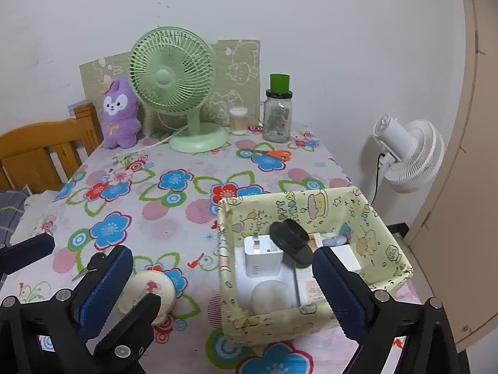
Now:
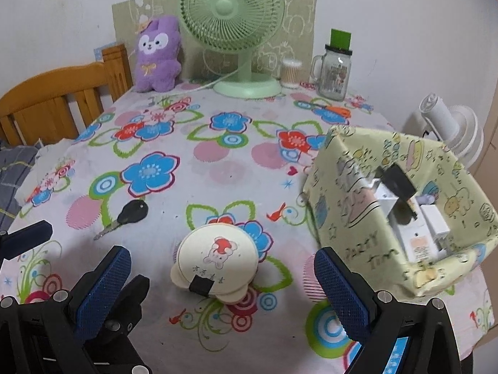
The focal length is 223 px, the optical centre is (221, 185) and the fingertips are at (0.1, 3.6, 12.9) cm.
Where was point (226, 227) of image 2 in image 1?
[155, 273]
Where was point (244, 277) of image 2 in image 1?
[164, 307]
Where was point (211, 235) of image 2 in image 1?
[145, 279]
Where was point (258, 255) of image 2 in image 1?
[176, 293]
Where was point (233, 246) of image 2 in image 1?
[158, 286]
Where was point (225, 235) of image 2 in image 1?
[154, 279]
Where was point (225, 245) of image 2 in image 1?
[153, 286]
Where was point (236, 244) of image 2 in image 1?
[160, 286]
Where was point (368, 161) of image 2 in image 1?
[263, 219]
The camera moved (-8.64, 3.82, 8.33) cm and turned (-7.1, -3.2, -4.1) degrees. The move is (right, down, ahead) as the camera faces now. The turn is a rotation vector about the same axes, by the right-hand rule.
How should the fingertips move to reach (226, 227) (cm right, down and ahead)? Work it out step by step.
Match in image 1: (155, 273)
Lens distortion: too large to triangulate
Depth ~ 21.5 cm
Right of the camera = (x - centre x) * depth / focal length = (226 - 221) * 21.5 / 223 = 0.5 cm
Down from the camera = (y - centre y) * depth / focal length = (227 - 185) * 21.5 / 223 = 4.0 cm
Offset = (right, down, depth) - fingertips = (0.5, 4.0, 21.5) - (0.1, 3.6, 12.9) = (0.4, 0.4, 8.6) cm
If I closed now, would that point be between the fingertips? no
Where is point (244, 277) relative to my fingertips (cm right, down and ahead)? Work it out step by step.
Match in image 1: (164, 307)
Lens distortion: too large to triangulate
Depth ~ 17.6 cm
Right of the camera ~ 1.9 cm
Down from the camera ~ 7.7 cm
Offset = (right, down, depth) - fingertips = (1.9, 7.7, 17.6) - (0.1, 3.6, 12.9) = (1.8, 4.1, 4.7) cm
If I closed now, would that point be between the fingertips? no
